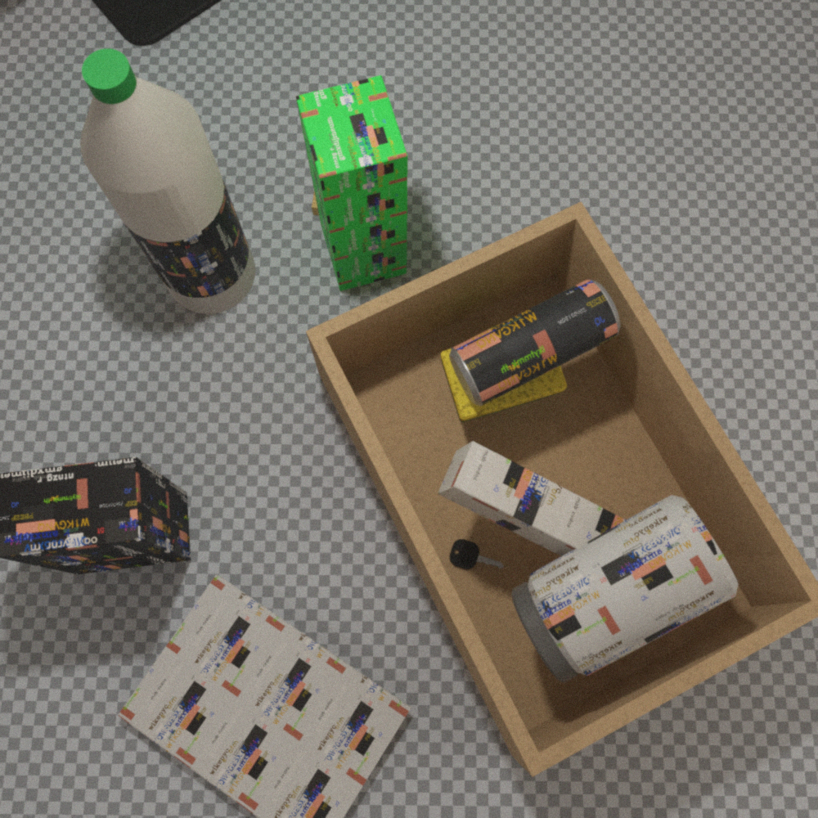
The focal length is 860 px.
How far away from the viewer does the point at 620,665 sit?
752mm

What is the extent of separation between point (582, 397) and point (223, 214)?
36.4cm

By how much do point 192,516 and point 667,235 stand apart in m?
0.54

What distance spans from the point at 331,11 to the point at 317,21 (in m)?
0.02

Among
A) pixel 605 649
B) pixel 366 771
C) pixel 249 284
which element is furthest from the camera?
pixel 249 284

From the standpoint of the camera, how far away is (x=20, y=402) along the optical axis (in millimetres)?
813

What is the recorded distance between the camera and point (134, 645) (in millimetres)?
756

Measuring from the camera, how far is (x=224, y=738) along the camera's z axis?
0.72 metres

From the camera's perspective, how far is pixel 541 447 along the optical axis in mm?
802

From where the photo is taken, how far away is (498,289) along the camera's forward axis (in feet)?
2.64

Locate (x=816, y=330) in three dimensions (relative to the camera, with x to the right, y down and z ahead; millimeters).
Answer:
(395, -76, 837)

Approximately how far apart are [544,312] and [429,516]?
0.714 ft

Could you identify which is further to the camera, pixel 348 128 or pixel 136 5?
pixel 136 5

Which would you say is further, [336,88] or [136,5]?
[136,5]

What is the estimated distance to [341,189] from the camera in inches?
26.10

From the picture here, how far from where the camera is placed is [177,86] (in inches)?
35.59

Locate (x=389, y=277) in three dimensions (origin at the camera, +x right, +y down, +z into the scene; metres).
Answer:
(-0.019, -0.129, 0.847)
